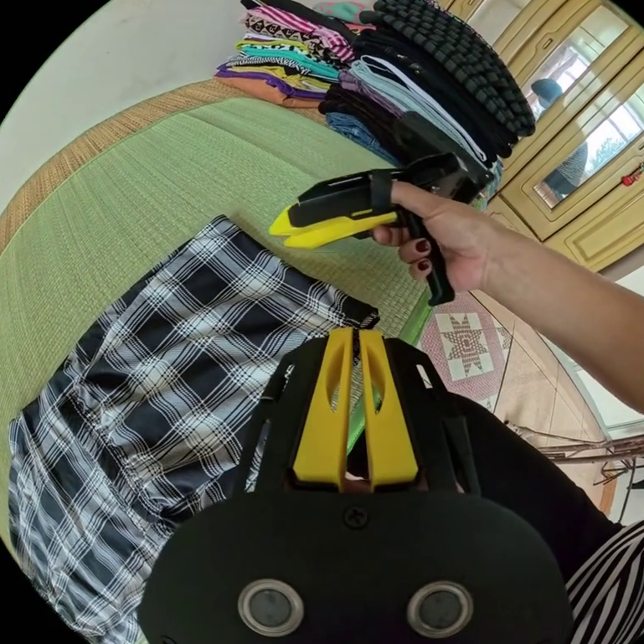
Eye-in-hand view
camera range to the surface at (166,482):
139 mm
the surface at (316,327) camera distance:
236 mm
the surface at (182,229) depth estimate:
283 mm
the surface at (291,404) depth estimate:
82 mm
